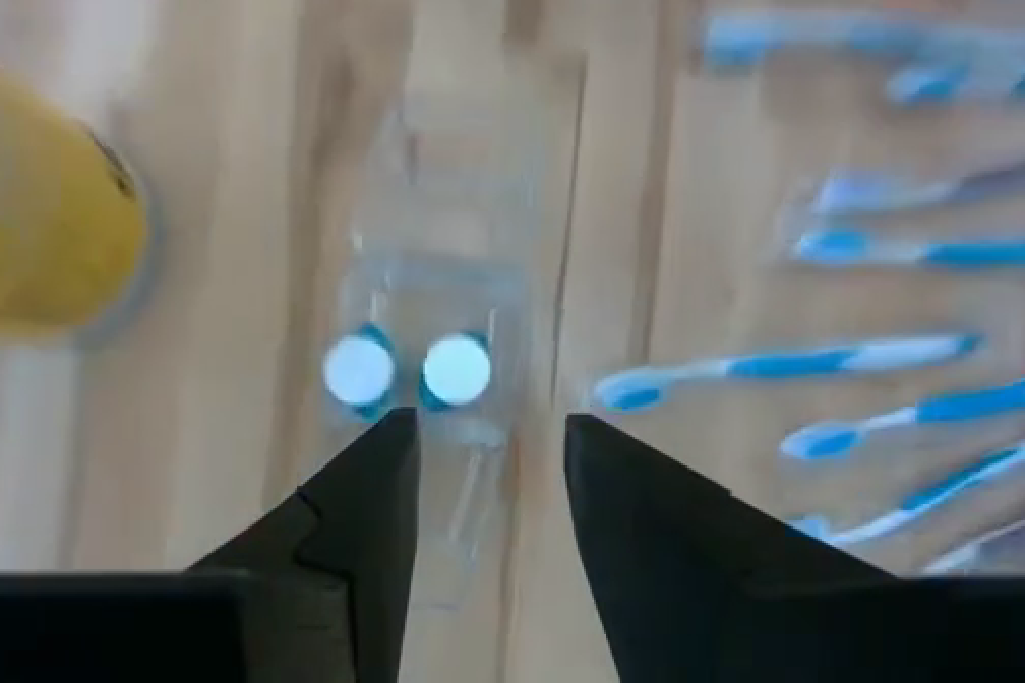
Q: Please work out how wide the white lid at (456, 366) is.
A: approximately 24 mm
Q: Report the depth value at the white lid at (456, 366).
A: approximately 231 mm
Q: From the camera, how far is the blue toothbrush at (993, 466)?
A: approximately 308 mm
